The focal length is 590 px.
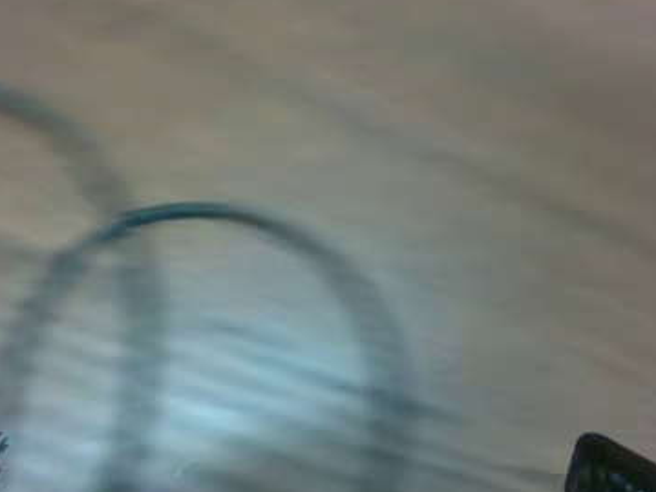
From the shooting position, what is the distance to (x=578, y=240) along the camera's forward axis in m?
0.218

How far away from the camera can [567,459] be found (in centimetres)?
18.9

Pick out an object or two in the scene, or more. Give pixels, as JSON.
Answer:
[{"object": "cable", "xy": [249, 218]}]

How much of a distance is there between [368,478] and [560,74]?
0.571 feet

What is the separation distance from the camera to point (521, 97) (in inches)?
9.38

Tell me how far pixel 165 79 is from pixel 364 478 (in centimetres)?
15.6

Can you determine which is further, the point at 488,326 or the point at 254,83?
the point at 254,83

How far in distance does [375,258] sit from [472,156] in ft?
0.187

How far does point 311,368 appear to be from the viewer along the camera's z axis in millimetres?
188

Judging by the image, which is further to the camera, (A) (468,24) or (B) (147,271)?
(A) (468,24)

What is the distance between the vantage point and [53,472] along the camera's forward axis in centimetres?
16.6

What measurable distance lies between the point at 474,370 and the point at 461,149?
8.2 cm

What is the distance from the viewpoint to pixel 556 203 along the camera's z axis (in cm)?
22.3

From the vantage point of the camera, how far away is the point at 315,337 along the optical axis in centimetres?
19.2

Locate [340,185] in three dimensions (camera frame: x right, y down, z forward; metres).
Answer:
(0.004, -0.022, 0.213)

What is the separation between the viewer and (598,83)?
246 millimetres

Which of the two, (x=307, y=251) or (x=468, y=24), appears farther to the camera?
(x=468, y=24)

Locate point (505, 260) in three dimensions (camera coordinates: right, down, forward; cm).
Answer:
(6.1, 0.5, 21.1)
